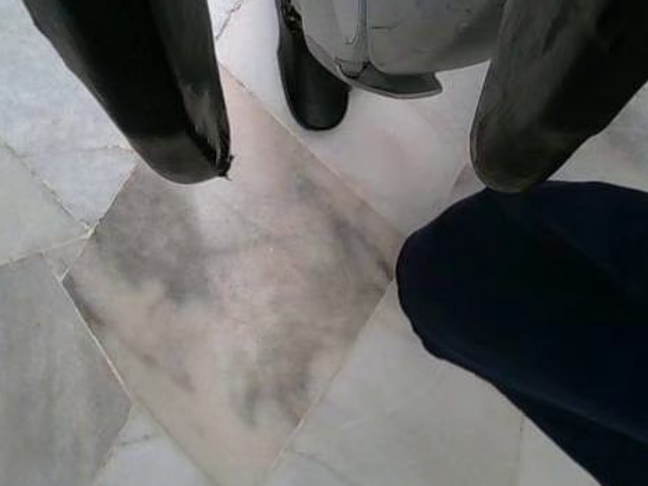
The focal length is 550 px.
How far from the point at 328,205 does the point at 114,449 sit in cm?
36.1

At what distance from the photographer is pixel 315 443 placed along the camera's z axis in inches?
25.94

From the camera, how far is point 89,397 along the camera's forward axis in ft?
2.056

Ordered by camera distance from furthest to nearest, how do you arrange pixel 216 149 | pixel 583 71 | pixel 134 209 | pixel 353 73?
pixel 134 209
pixel 353 73
pixel 216 149
pixel 583 71

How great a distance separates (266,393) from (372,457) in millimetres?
150

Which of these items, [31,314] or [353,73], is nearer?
[353,73]

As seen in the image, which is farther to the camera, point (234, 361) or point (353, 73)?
point (234, 361)

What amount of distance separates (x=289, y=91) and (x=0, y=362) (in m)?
0.426

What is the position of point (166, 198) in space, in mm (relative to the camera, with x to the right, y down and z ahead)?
(-170, -49, 612)

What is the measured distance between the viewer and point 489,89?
88mm

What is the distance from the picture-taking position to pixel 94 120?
596 mm

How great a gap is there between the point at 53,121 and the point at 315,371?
39.3cm

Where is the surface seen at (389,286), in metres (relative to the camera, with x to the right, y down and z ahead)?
(0.076, 0.050, 0.646)

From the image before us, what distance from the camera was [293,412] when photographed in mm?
652

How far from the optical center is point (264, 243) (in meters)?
0.628

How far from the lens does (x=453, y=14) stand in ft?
0.551

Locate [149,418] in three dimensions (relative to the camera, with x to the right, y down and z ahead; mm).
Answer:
(-194, 196, 635)

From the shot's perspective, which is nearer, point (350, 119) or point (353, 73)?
point (353, 73)

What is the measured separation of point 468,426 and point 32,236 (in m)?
0.543

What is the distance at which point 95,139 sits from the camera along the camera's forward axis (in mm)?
598

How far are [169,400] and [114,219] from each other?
210mm

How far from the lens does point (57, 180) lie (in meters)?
0.599

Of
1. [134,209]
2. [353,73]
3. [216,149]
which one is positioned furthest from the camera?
[134,209]
